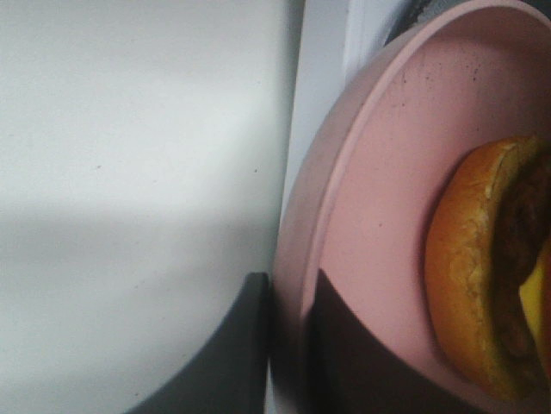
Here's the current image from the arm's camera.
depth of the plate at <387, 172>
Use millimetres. ~159 mm
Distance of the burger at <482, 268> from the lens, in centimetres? ~15.2 cm
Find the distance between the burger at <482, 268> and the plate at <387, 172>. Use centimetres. ~4.7 cm
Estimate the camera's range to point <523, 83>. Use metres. ~0.178 m
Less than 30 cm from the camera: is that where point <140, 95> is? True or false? True
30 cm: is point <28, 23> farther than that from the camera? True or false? False
